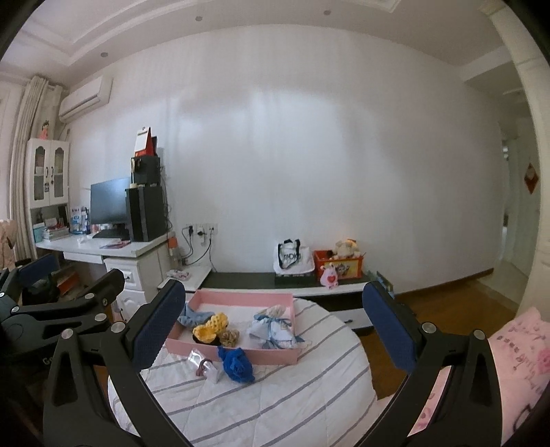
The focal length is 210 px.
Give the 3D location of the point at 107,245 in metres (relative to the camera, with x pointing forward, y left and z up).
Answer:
(1.235, 1.239, -0.168)

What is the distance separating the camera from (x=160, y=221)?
1536mm

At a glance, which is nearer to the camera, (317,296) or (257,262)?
(317,296)

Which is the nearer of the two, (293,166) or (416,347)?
(416,347)

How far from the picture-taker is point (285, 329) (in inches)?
15.69

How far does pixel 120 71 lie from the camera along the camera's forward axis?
1.442 metres

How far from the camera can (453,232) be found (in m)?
1.616

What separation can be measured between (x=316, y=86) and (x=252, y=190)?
1.025m

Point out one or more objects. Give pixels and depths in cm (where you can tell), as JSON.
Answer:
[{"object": "pink tray", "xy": [254, 355], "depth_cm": 37.5}, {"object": "striped white cloth", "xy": [275, 405], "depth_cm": 27.0}, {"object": "clear plastic packet", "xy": [205, 366]}]

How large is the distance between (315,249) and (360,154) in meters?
0.852

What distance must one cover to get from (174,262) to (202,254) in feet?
0.824

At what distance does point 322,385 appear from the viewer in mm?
311

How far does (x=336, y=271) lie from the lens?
1486 mm

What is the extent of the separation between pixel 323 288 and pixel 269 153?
107.5 cm

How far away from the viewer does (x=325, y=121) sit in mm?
1502

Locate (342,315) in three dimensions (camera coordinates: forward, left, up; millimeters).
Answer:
(1336, -495, -650)

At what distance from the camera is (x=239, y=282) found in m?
1.551

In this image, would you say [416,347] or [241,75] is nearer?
[416,347]
